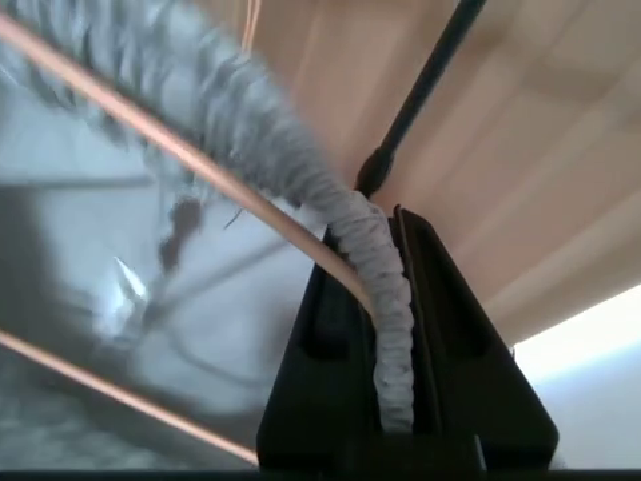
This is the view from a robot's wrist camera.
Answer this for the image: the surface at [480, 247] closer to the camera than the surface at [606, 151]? Nope
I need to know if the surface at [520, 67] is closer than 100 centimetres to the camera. Yep
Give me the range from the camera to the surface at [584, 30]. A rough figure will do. Around 55 centimetres
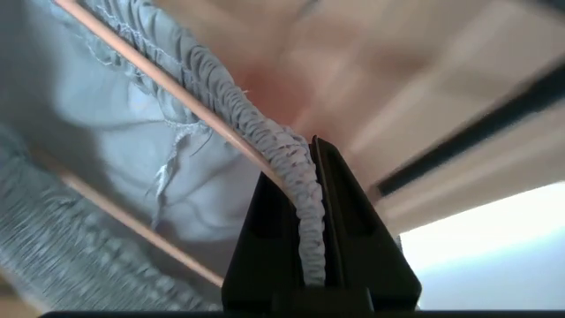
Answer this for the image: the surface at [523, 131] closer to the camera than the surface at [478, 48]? Nope
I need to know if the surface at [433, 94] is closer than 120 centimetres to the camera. Yep
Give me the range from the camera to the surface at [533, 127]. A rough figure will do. Around 59 centimetres
